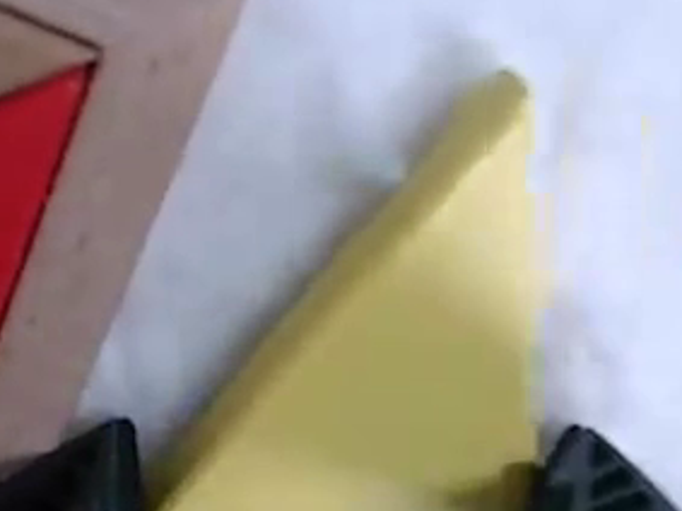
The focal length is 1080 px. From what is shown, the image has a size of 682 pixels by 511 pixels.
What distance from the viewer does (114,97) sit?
9.4cm

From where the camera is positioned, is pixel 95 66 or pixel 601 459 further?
pixel 601 459

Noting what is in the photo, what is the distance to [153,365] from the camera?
115mm

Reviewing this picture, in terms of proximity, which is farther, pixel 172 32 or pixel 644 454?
pixel 644 454

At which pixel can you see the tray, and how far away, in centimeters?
(131, 20), 9.2 centimeters

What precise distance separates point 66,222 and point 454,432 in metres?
0.046

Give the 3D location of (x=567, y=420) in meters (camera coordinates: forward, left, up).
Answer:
(0.122, -0.024, -0.018)

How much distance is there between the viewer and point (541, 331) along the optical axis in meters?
0.117

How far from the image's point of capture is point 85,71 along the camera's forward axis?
0.307 ft

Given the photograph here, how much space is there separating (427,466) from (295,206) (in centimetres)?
3.1

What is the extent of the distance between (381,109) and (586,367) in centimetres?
3.7

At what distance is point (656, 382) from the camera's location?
4.76 inches

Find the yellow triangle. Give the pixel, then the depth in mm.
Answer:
[372, 502], 117 mm

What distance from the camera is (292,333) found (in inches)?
4.36

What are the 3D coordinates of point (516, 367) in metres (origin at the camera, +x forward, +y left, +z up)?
(0.112, -0.018, -0.011)

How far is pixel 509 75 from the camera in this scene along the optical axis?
10.4 cm

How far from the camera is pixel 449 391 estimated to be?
112mm
